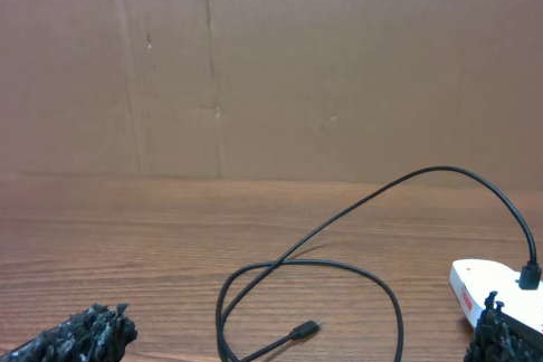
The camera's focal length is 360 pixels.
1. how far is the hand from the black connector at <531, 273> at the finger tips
about 26.9 centimetres
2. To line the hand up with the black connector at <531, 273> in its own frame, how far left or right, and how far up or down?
18.4 centimetres to the right, 10.7 centimetres down
